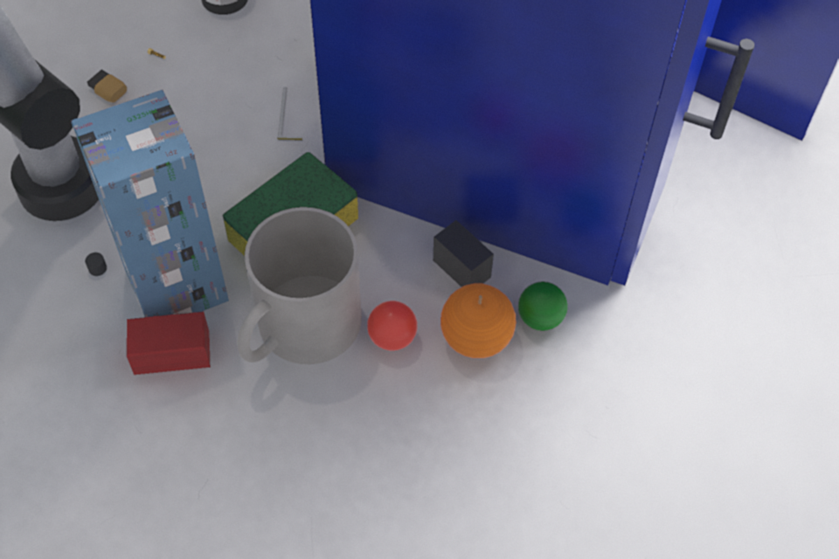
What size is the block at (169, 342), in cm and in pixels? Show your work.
Actual size ≈ 6.8 cm
Opposite edges: (126, 347), (209, 339)
Size in the image = √((209 − 126)² + (347 − 339)²) = 83 px
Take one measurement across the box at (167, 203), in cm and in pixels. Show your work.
Actual size ≈ 7.5 cm
Opposite edges: (108, 226), (203, 191)
Size in the image = √((203 − 108)² + (226 − 191)²) = 101 px
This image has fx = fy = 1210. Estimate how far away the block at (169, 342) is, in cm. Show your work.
Distance from the camera = focal length × actual size / size in the image = 1210 × 6.8 / 83 = 99.1 cm
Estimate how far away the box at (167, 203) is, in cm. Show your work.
Distance from the camera = focal length × actual size / size in the image = 1210 × 7.5 / 101 = 89.9 cm
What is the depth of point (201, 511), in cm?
96.8
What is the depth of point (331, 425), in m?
1.01
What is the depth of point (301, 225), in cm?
101.5
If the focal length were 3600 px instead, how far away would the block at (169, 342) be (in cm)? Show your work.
Distance from the camera = focal length × actual size / size in the image = 3600 × 6.8 / 83 = 294.9 cm
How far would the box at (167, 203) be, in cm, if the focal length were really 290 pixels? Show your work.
Distance from the camera = focal length × actual size / size in the image = 290 × 7.5 / 101 = 21.5 cm
